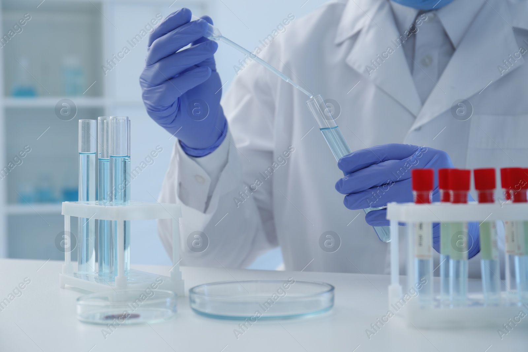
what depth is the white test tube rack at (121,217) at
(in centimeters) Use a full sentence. The z-distance from the camera to the white test tube rack at (121,217) is 53.8 centimeters.
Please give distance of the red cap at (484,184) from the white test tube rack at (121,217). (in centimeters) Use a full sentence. A string stretched from the red cap at (484,184) to the white test tube rack at (121,217) would measure 26.2 centimeters.
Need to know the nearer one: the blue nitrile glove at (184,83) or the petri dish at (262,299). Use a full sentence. Of the two, the blue nitrile glove at (184,83) and the petri dish at (262,299), the one nearest the camera is the petri dish.
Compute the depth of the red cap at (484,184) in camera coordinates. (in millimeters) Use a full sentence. Measured from the camera, the red cap at (484,184) is 486 millimeters away.
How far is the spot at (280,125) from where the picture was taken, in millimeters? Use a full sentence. The estimated depth of the spot at (280,125) from the camera is 890 millimeters.
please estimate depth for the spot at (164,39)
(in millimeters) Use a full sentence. From the viewpoint of this photo, the spot at (164,39) is 701 millimeters away.
